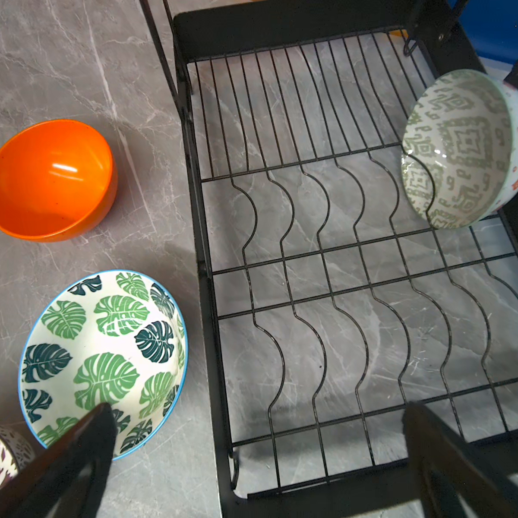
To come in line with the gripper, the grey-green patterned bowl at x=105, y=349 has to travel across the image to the right.
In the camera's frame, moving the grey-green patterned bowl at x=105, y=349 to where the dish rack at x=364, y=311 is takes 23.1 centimetres to the right, 2.8 centimetres up and 1.4 centimetres forward.
